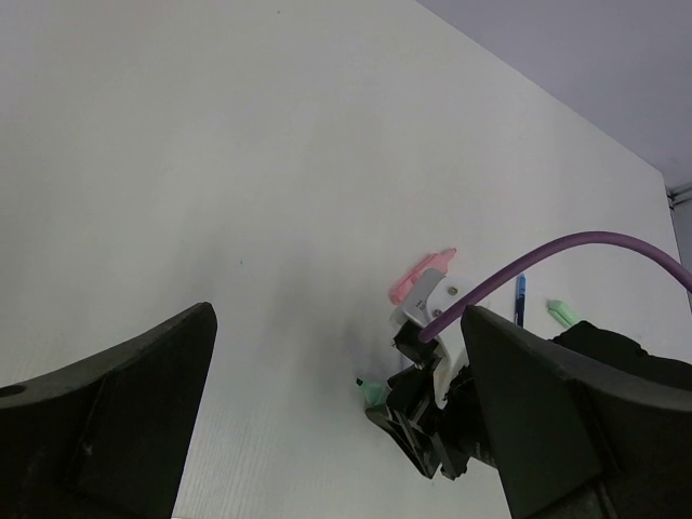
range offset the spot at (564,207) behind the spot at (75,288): 35.2 cm
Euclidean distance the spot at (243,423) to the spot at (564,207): 57.3 cm
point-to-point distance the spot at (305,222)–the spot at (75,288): 20.1 cm
